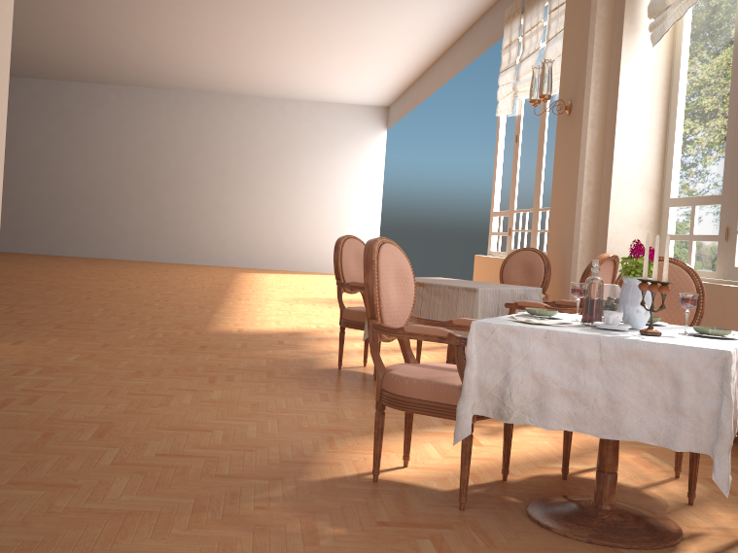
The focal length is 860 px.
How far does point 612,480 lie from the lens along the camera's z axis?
3.01 m

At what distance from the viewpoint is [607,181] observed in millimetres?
5885

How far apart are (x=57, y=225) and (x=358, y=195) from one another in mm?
6973

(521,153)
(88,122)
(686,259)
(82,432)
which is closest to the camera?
(82,432)

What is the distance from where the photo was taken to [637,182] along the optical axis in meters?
5.83

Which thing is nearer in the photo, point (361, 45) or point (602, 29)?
point (602, 29)

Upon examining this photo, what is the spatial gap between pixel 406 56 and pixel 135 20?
449 cm

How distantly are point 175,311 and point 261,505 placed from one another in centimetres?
634

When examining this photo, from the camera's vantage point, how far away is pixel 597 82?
595 centimetres

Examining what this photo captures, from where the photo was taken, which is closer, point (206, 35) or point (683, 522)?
point (683, 522)

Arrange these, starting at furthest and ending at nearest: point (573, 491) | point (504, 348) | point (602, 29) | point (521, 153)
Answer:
point (521, 153), point (602, 29), point (573, 491), point (504, 348)

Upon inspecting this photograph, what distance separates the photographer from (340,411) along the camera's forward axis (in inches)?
179

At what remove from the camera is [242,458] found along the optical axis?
3483 millimetres

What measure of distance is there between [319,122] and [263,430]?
54.5 ft

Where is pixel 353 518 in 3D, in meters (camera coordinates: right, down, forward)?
(-0.05, 0.80, 2.86)

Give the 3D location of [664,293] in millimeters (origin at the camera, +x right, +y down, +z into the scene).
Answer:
(905, 50, 2700)

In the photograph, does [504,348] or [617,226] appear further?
[617,226]

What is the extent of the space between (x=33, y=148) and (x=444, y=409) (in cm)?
1836

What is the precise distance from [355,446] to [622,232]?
2.86 metres

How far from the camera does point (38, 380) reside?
4.74 m

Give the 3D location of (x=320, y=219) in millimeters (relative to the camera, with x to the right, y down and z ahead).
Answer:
(-1143, -1346, 20157)

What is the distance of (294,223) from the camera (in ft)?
65.9

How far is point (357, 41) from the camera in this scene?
44.5ft
